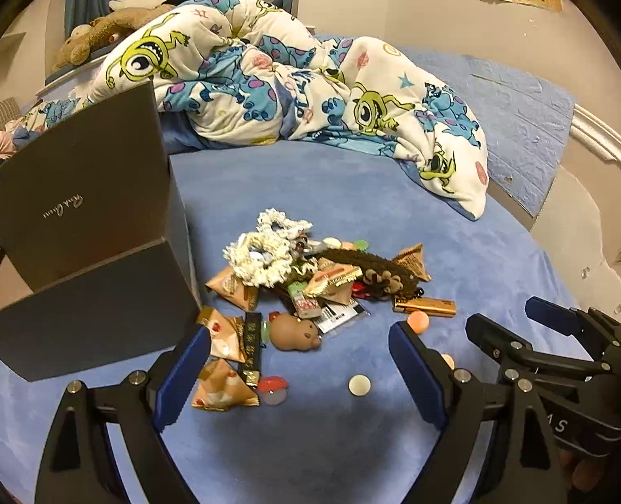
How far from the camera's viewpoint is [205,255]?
0.310 meters

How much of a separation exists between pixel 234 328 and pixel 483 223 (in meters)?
0.468

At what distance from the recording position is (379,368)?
21.3cm

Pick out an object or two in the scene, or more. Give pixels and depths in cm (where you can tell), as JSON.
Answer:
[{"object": "crumpled monster-print blanket", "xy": [290, 87], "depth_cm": 57.9}, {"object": "gold lighter", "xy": [424, 307], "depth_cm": 25.3}, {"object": "dark grey box", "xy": [88, 309]}]

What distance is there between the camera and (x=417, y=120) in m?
0.546

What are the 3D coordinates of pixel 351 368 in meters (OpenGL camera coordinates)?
(0.040, -0.109, -0.212)

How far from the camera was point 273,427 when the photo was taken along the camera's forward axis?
0.170 metres

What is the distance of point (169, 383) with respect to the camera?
0.065m

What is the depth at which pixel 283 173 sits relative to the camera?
1.632ft

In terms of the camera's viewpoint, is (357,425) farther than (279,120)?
No

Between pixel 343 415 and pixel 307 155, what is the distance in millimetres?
547

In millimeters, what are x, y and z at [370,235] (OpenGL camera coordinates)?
(88, 24, -356)

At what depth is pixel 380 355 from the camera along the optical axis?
0.222 metres

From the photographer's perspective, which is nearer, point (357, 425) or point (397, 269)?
point (357, 425)

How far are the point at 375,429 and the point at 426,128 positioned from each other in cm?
61.8

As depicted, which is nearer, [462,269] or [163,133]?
[462,269]

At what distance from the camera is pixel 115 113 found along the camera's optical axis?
175 millimetres

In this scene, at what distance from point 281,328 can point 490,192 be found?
787 millimetres
